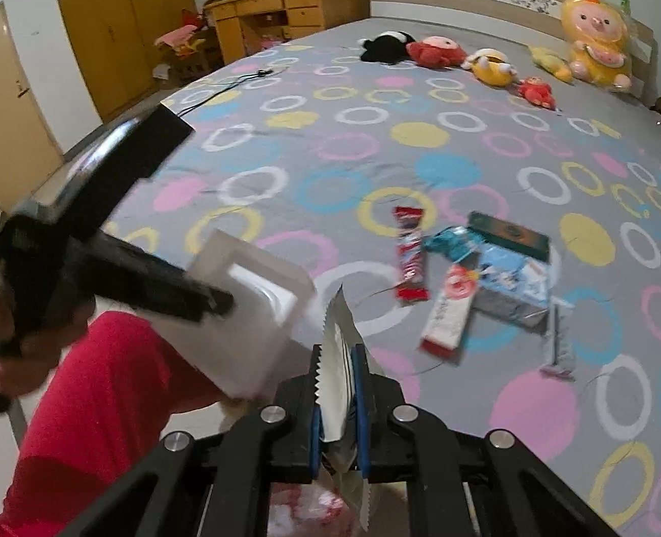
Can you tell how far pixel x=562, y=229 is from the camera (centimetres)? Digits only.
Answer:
37.0
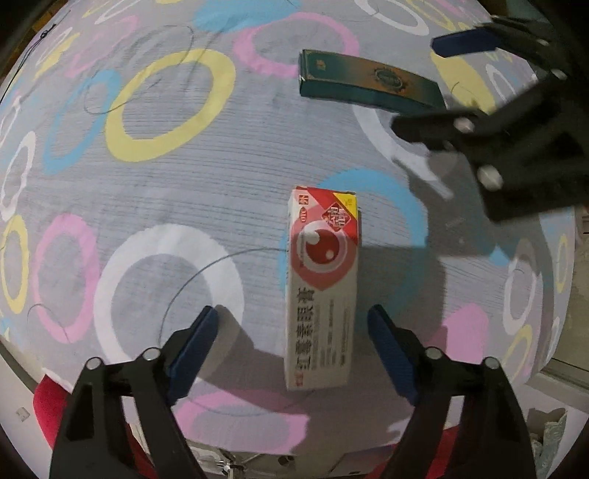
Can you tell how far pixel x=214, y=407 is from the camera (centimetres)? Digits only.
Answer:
11.7
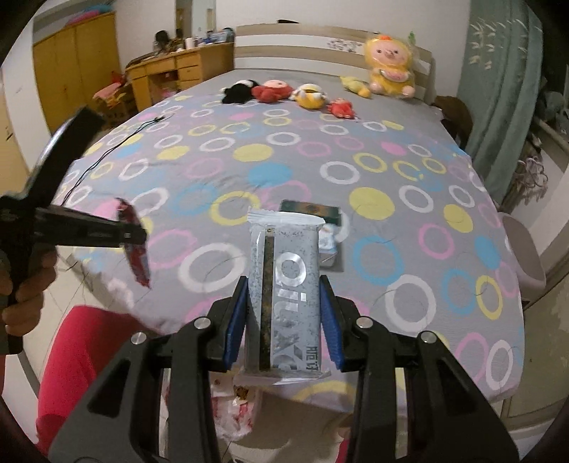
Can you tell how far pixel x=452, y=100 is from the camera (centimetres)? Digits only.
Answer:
104.8
